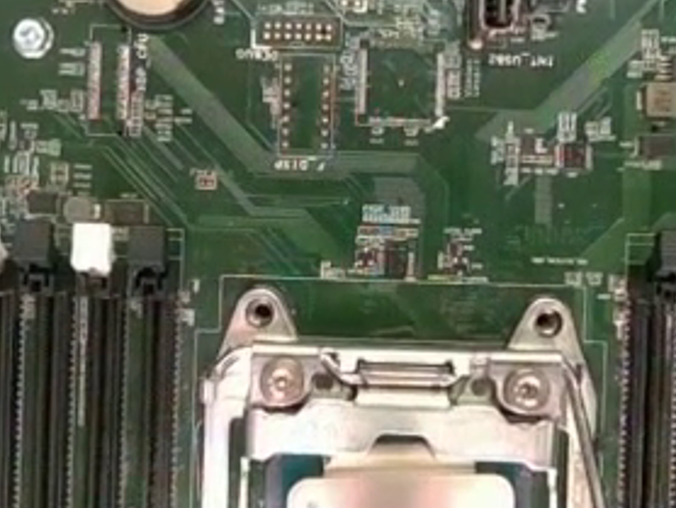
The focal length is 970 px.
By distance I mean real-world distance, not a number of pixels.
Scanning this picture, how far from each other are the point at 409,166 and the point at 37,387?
0.271ft

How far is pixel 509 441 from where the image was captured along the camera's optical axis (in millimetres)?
183

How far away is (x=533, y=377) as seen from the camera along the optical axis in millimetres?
183

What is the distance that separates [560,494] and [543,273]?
42mm

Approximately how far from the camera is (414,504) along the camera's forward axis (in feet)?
0.594

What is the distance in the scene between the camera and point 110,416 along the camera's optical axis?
18.6 cm

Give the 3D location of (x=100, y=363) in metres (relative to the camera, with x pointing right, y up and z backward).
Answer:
(-0.045, -0.021, -0.186)

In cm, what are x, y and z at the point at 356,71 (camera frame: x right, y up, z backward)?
(0.4, 3.6, -18.8)

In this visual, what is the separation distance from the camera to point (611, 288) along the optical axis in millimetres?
189

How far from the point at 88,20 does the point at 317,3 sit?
0.045 meters

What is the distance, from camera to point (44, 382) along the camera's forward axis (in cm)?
18.4

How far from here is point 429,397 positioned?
183 millimetres

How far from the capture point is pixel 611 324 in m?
0.189

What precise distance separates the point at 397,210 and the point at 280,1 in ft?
0.154

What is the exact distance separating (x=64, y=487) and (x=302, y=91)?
0.089 m

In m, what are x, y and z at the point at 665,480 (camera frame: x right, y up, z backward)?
(0.063, -0.043, -0.188)

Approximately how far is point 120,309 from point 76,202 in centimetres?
2.2

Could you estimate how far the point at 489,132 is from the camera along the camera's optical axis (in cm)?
18.8
